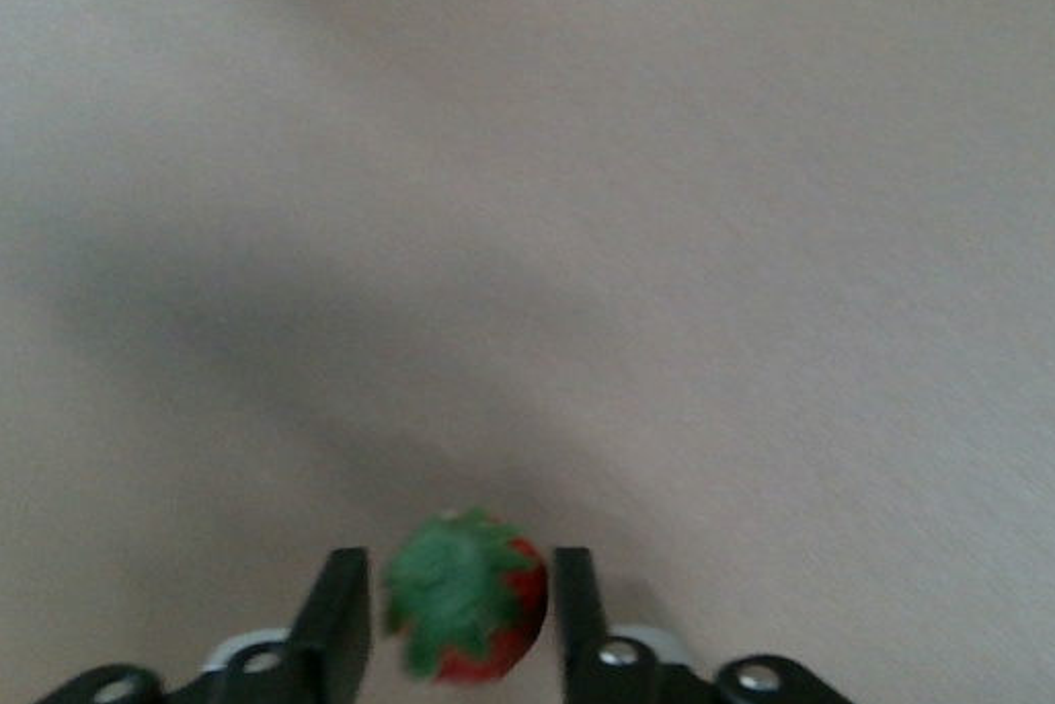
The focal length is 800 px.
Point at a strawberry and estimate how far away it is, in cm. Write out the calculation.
Location: (469, 577)
Edges: (465, 512), (465, 682)
Size in the image = 682 - 512 = 170 px
Real size ≈ 3.0 cm
Depth = focal length × real size / size in the image = 800 × 3.0 / 170 = 14.1 cm
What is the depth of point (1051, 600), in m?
0.162
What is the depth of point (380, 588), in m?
0.182
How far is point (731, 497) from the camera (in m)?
0.175
